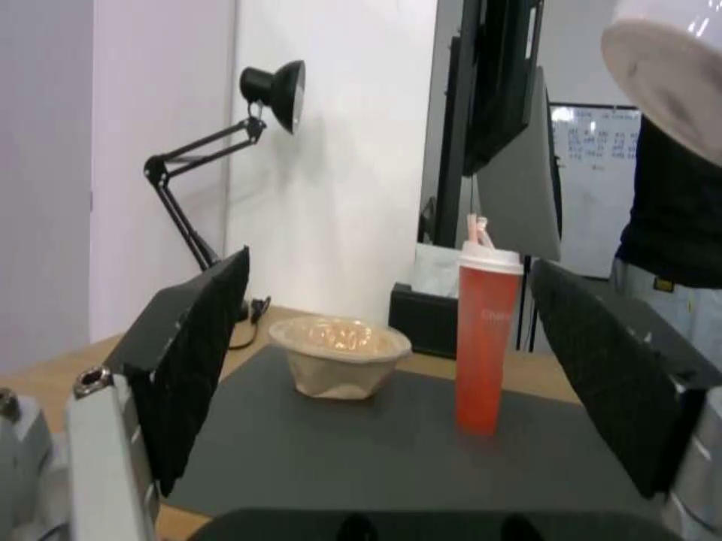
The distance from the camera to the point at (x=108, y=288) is 1067 millimetres.
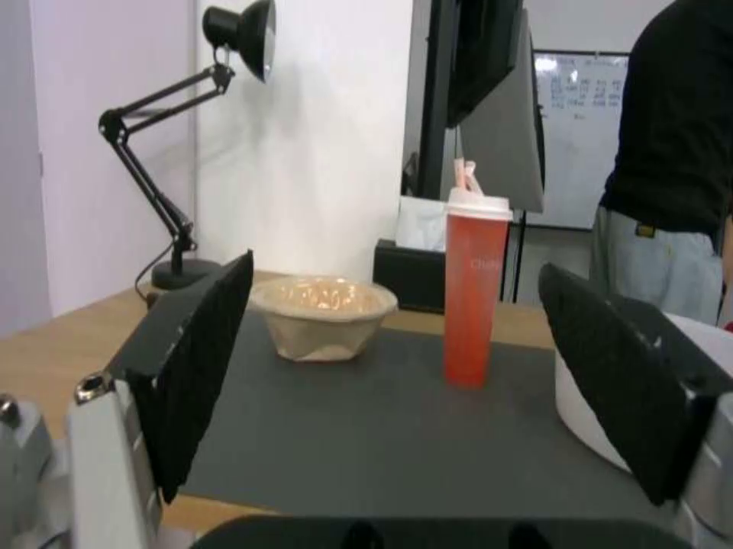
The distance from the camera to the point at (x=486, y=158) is 2039 millimetres.
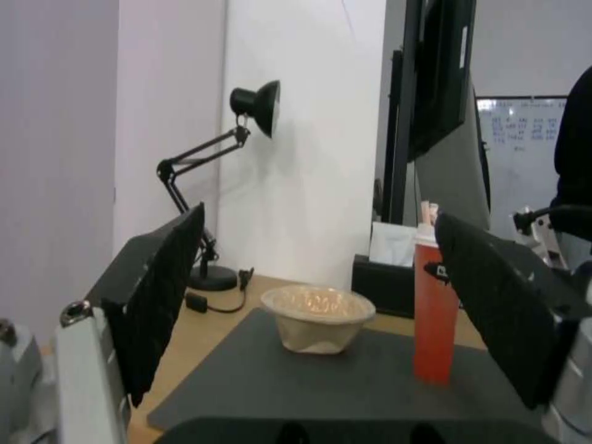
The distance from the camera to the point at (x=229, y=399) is 383 millimetres.
